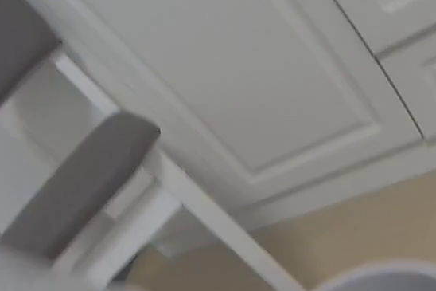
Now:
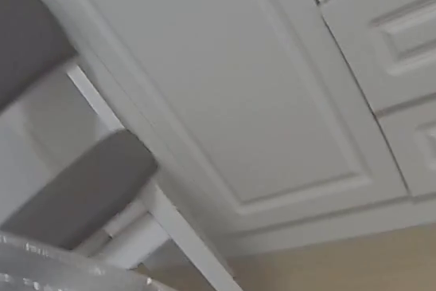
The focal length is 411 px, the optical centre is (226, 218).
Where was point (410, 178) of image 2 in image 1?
[421, 120]
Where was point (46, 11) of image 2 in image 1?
[24, 4]
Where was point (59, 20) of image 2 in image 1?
[38, 10]
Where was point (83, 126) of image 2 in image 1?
[78, 115]
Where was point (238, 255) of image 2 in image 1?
[256, 226]
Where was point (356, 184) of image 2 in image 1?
[365, 133]
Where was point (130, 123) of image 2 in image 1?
[125, 104]
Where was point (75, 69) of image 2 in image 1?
[61, 58]
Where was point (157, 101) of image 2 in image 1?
[150, 79]
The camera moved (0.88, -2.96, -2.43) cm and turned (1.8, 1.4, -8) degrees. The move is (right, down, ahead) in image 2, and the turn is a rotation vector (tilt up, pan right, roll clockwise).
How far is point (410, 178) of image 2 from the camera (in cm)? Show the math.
Match in image 1: (421, 120)
Lens distortion: too large to triangulate
Estimated depth ≈ 66.7 cm
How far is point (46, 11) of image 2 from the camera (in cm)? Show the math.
Match in image 1: (24, 4)
Lens distortion: too large to triangulate
Estimated depth ≈ 65.4 cm
